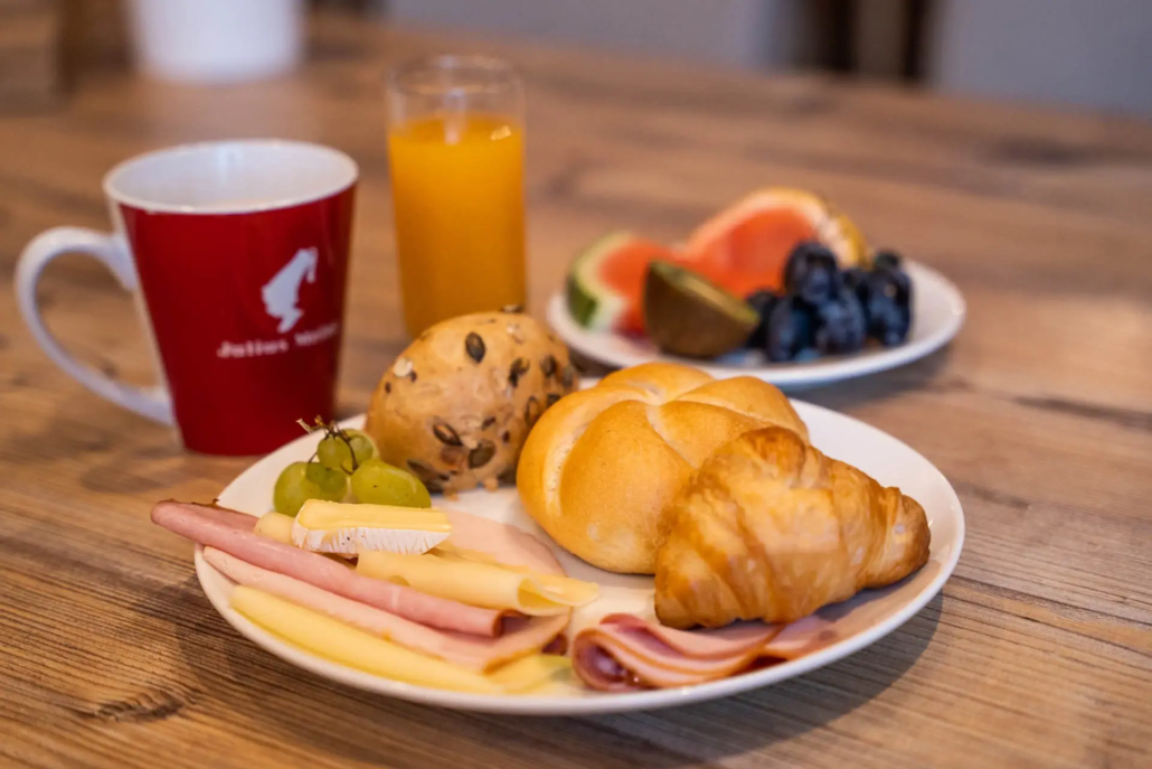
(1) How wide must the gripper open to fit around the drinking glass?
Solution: 5.6 centimeters
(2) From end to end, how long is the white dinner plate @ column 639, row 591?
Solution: 23.1 centimeters
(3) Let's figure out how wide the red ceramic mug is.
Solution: 12.3 centimeters
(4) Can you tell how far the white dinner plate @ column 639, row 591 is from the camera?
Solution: 54.6 centimeters
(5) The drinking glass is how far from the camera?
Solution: 73.0 centimeters
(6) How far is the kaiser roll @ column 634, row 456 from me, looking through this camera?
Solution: 54.7 centimeters
